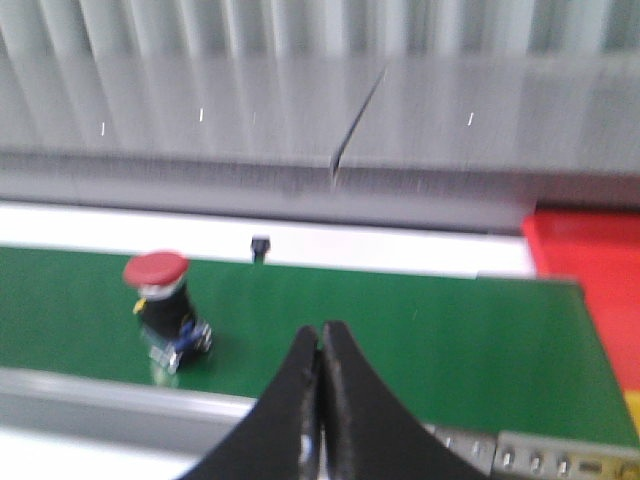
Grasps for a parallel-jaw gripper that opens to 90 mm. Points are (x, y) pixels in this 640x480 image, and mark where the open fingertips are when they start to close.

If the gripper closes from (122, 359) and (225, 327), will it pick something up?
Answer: No

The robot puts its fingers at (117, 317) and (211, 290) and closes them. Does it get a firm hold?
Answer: Yes

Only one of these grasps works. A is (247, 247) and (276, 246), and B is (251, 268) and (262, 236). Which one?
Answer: A

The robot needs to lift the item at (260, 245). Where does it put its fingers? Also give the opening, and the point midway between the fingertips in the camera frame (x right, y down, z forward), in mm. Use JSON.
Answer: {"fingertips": [[243, 250], [279, 247]], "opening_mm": 41, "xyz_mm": [-64, 24, 566]}

